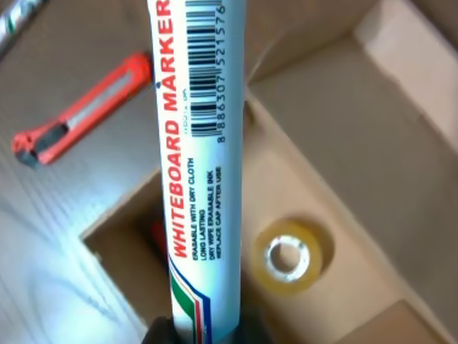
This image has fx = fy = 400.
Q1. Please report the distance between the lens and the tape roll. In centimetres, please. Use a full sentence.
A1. From the look of it, the tape roll is 31.3 centimeters from the camera.

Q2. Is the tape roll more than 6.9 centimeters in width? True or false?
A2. false

